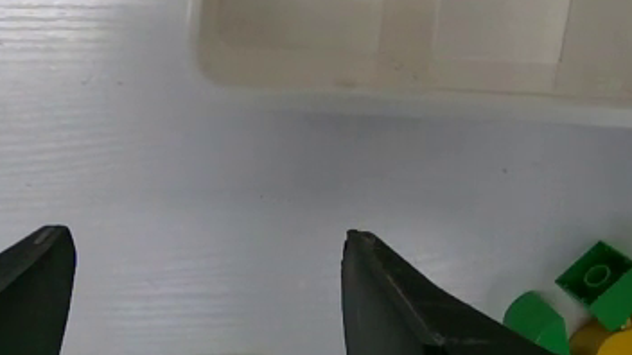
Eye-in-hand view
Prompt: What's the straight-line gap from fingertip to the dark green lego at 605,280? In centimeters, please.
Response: 26.8

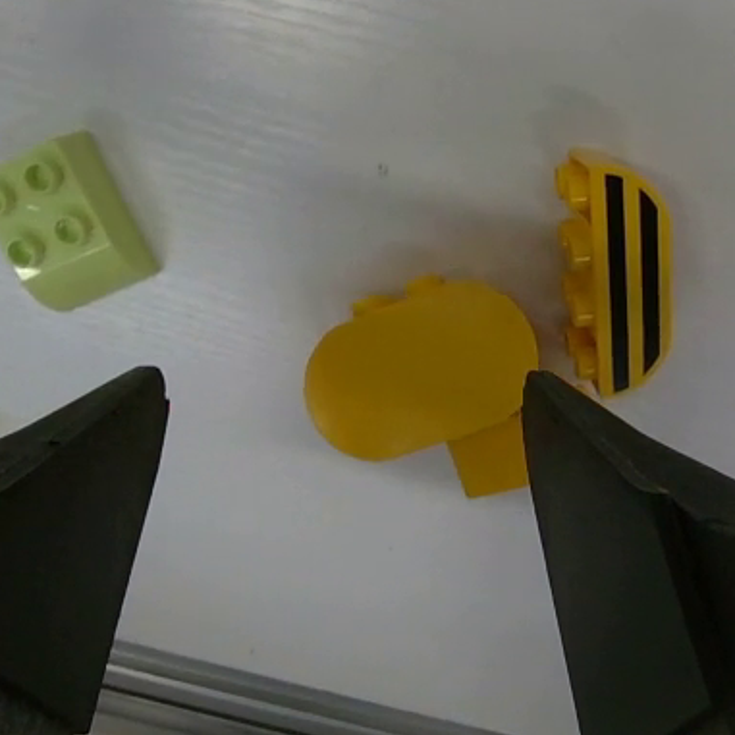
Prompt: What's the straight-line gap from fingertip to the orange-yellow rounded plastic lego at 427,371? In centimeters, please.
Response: 5.2

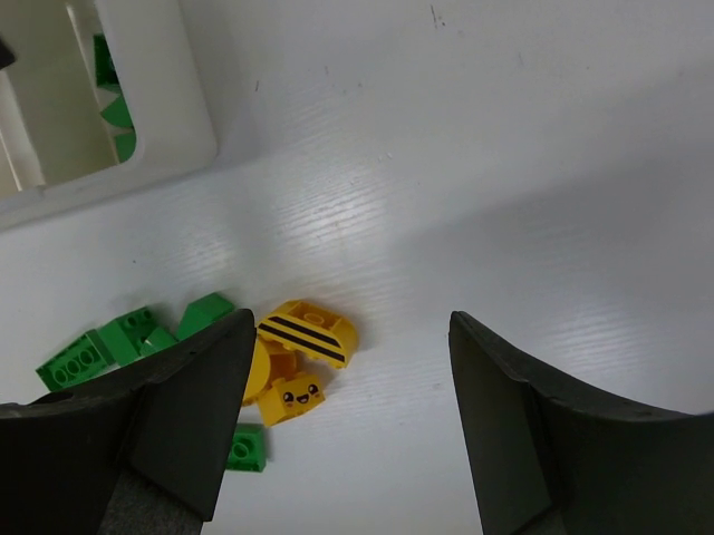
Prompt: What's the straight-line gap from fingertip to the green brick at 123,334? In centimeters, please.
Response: 22.1

